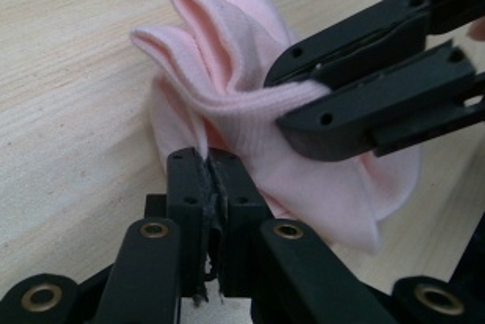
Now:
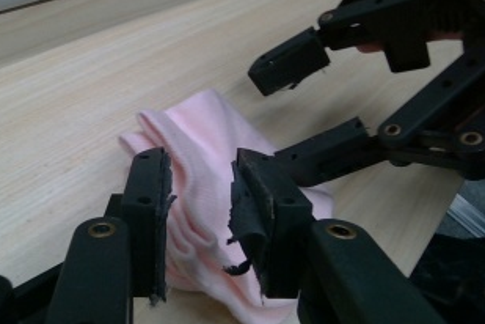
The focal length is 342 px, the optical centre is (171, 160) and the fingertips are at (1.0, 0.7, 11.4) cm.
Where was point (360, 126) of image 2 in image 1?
[460, 59]
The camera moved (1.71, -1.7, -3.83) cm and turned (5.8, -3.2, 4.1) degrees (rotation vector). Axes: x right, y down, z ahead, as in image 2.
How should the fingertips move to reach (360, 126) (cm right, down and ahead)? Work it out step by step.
In image 1: (460, 59)
Lens distortion: small
Without the rotation = (460, 59) rotated by (-5.8, 3.2, -4.1) degrees = (478, 70)
Disparity in x = 478 − 360 = 118 px
Pixels from centre = 478 − 171 = 307 px
Depth = (focal length × move right − pixels from centre × move ahead) / disparity = (342 × 1.71 − 307 × (-3.83)) / 118 = (584.82 − (-1175.81)) / 118 = 1760.63 / 118 = 14.9 cm
Right of the camera = (x − centre x) × depth / focal length = (360 − 171) × 14.9 / 342 = 8.2 cm
Down from the camera = (y − centre y) × depth / focal length = (126 − 160) × 14.9 / 342 = -1.5 cm
From the fingertips = (right, down, depth) − fingertips = (8.2, -1.5, 14.9) − (1.0, 0.7, 11.4) = (7.2, -2.2, 3.5) cm
If I closed now, would that point be between the fingertips? no
